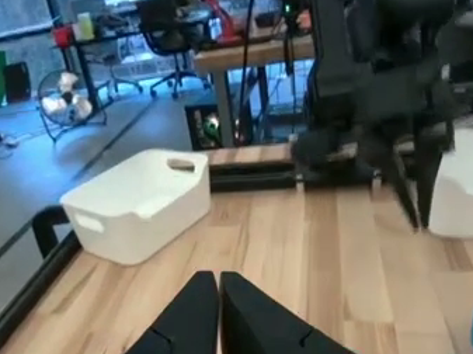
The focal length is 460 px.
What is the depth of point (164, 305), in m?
0.516
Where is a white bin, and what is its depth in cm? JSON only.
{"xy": [135, 214], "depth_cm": 56.8}
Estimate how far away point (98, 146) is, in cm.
391.3
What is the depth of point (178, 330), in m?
0.073
